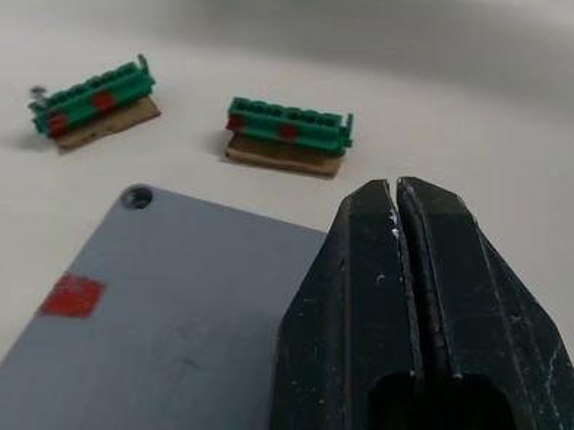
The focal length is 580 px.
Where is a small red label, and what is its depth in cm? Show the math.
Location: (72, 299)
Opposite edges: (48, 294), (98, 298)
Span in the image = √((98 − 48)² + (298 − 294)²) = 50 px
Actual span ≈ 1.1 cm
Distance from the camera = focal length × actual span / span in the image = 580 × 1.1 / 50 = 12.8 cm
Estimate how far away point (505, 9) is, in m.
0.297
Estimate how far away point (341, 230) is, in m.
0.075
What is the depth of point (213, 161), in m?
0.215
